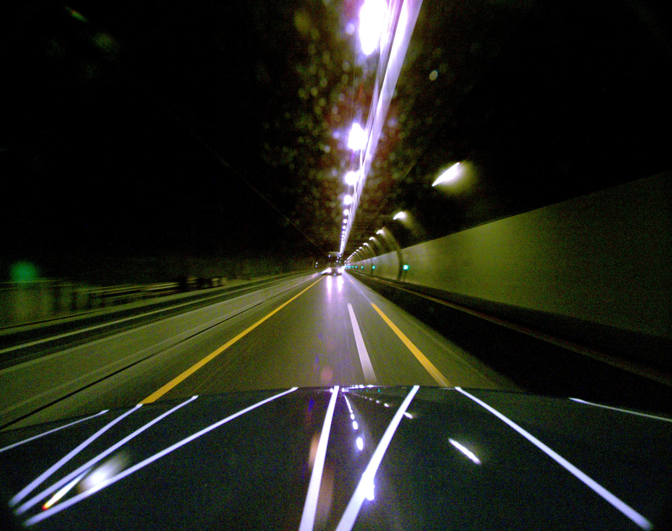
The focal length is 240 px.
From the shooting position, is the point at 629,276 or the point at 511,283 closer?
the point at 629,276

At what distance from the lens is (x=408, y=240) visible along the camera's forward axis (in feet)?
62.0

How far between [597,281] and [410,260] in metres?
14.7

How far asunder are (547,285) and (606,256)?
1716 mm

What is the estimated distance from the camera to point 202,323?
5835 mm

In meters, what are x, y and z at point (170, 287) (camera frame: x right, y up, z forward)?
(-9.53, -1.12, 13.47)

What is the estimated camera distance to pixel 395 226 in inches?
772

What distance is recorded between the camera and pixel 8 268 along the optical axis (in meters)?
7.75

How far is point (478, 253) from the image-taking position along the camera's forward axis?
1011cm

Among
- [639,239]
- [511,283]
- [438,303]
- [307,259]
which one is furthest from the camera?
[307,259]

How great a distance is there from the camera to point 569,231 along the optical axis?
6027 millimetres

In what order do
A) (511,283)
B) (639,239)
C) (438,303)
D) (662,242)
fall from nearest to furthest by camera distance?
(662,242)
(639,239)
(511,283)
(438,303)

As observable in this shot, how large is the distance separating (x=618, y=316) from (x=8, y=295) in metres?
15.7

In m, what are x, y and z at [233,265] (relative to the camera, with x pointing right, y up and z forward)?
(-10.59, 0.23, 24.11)

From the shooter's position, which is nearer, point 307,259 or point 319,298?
point 319,298

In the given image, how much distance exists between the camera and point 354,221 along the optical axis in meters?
17.3

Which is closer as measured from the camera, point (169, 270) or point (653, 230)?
point (653, 230)

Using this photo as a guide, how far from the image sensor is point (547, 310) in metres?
6.61

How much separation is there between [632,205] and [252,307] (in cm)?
1048

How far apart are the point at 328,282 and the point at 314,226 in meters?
17.2

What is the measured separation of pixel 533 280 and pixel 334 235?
43.3m

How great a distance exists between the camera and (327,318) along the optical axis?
7.58m

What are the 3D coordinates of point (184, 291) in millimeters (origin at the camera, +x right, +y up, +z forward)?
(-9447, -1433, 14561)
